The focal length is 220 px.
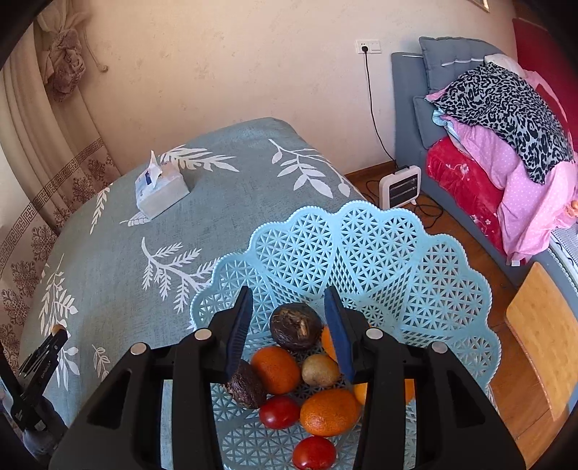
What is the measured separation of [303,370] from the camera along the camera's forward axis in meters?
0.13

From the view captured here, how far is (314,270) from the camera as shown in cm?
19.1

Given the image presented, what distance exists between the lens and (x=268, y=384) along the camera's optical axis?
12.3 cm

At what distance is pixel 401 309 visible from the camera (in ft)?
0.50

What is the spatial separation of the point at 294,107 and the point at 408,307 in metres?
1.16

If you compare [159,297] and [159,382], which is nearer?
[159,382]

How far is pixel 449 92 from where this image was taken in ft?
2.58

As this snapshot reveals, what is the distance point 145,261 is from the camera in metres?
0.28

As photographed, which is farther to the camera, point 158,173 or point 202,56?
point 202,56

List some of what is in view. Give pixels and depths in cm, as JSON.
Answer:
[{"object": "basket", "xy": [379, 260], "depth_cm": 17.0}]

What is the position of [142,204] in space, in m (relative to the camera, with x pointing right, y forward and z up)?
(-0.243, 0.316, 0.055)

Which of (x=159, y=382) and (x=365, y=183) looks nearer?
(x=159, y=382)

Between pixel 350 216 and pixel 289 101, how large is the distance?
108.8 cm

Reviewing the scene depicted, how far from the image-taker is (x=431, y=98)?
87.6cm

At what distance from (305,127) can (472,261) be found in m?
1.17

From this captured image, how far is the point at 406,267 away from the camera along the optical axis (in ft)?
0.51

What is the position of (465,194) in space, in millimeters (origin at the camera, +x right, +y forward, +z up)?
(932, 859, 223)

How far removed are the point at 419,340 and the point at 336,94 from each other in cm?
127.0
